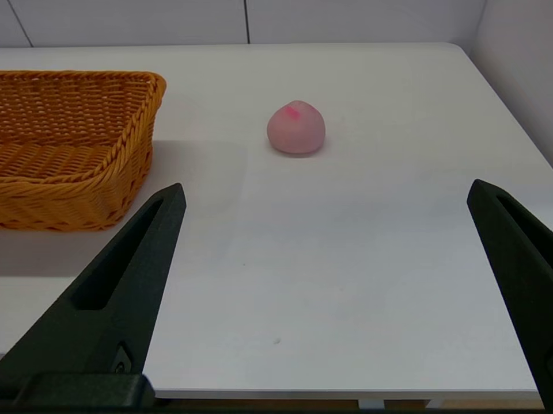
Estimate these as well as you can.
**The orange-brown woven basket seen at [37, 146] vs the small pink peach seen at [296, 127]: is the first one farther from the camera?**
yes

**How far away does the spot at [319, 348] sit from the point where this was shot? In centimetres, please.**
26.1

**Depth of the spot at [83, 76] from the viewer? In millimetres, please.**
411

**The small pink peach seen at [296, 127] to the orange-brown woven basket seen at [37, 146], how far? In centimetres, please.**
31.5

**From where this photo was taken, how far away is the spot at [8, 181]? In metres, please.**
0.301

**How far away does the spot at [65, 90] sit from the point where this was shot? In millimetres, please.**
422

